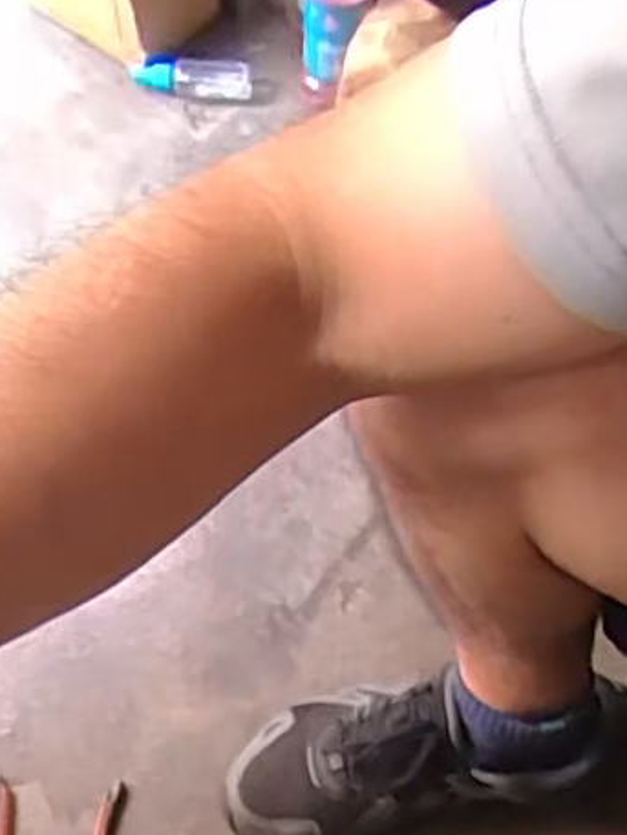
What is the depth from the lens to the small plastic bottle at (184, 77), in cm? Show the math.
Opposite edges: (131, 77), (252, 82)
True size parallel to the image plane ≈ 12.7 cm
Size in the image = sqrt((252 - 131)^2 + (82 - 77)^2) = 121 px
Focal length ≈ 1040 px
Distance from the camera = focal length * true size / size in the image = 1040 * 12.7 / 121 = 109.2 cm
